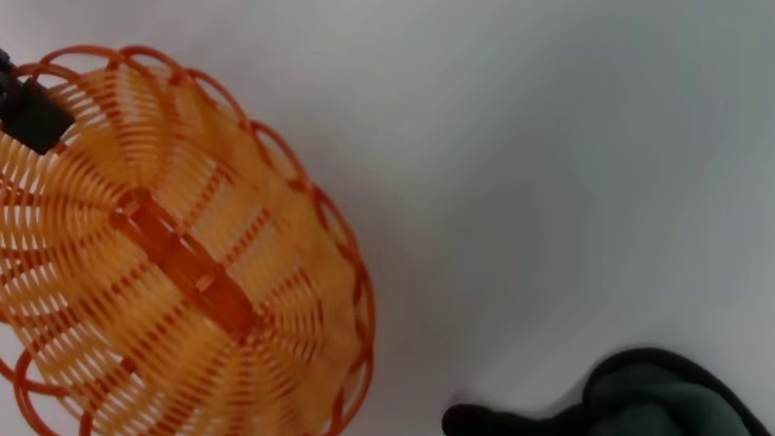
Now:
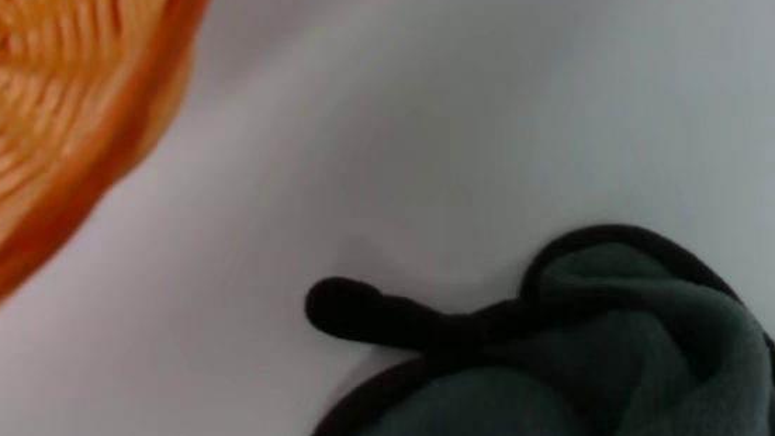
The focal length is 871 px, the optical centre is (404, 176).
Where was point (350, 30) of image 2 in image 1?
[463, 236]
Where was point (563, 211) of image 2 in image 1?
[618, 347]
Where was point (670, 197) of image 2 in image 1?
[691, 332]
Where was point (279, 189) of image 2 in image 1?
[426, 346]
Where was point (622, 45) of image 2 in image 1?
[647, 230]
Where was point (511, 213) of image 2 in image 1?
[583, 350]
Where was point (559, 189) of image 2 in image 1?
[614, 331]
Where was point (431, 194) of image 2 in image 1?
[527, 342]
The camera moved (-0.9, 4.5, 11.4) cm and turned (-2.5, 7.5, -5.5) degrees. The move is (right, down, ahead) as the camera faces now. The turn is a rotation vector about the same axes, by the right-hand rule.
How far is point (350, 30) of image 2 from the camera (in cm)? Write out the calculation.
Match in image 1: (463, 236)
Lens distortion: small
Corrected for the turn = (463, 236) rotated by (2.5, -7.5, 5.5) degrees = (345, 198)
Disparity in y = 198 - 30 = 168 px
Pixels from centre = 198 - 176 = 22 px
Depth = (focal length * move down - pixels from centre * move ahead) / disparity = (871 * 4.5 - 22 * 11.4) / 168 = (3919.5 - 250.8) / 168 = 3668.7 / 168 = 21.8 cm
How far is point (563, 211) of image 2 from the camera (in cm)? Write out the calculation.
Match in image 1: (618, 347)
Lens distortion: small
Corrected for the turn = (618, 347) rotated by (2.5, -7.5, 5.5) degrees = (484, 318)
Disparity in y = 318 - 211 = 107 px
Pixels from centre = 318 - 176 = 142 px
Depth = (focal length * move down - pixels from centre * move ahead) / disparity = (871 * 4.5 - 142 * 11.4) / 107 = (3919.5 - 1618.8) / 107 = 2300.7 / 107 = 21.5 cm
